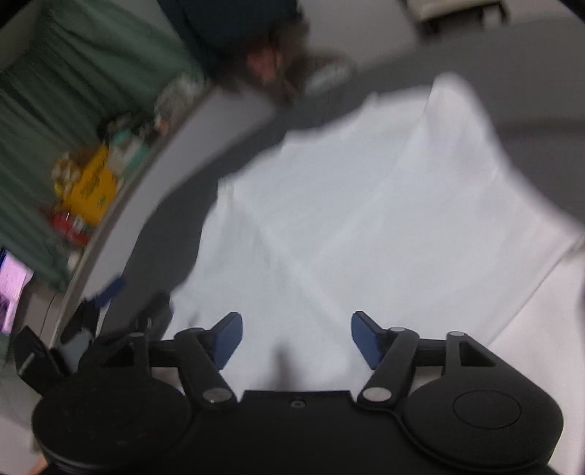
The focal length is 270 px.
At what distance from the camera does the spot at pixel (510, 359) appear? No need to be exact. 0.10 metres
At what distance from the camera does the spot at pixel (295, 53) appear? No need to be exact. 1.33 metres
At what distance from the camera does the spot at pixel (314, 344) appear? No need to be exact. 0.18 metres
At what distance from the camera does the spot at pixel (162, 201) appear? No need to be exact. 0.84 metres
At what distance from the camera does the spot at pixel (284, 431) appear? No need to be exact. 0.05 metres
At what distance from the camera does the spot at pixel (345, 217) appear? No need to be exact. 0.23 metres
